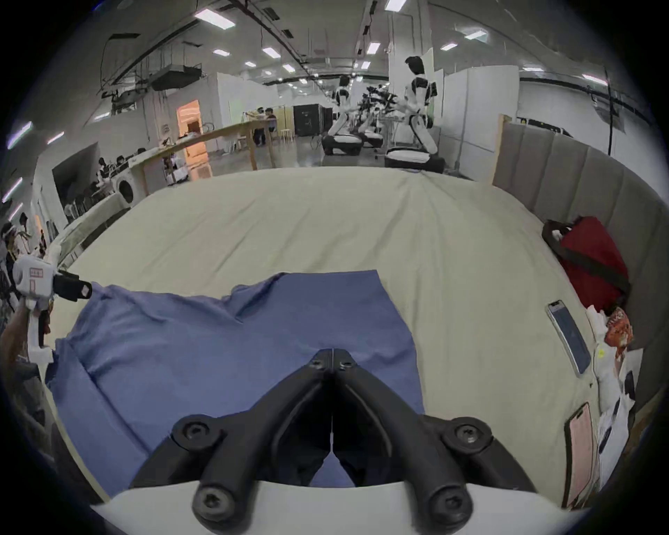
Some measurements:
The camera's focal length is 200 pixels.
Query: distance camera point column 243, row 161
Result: 3.930m from the camera.
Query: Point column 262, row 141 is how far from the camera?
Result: Maybe 5.138m.
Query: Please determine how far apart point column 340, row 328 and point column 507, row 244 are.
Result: roughly 0.419m
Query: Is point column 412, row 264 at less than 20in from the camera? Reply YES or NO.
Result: YES.
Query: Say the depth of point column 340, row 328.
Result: 0.204m from the camera.
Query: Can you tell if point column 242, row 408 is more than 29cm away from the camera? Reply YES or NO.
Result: NO.
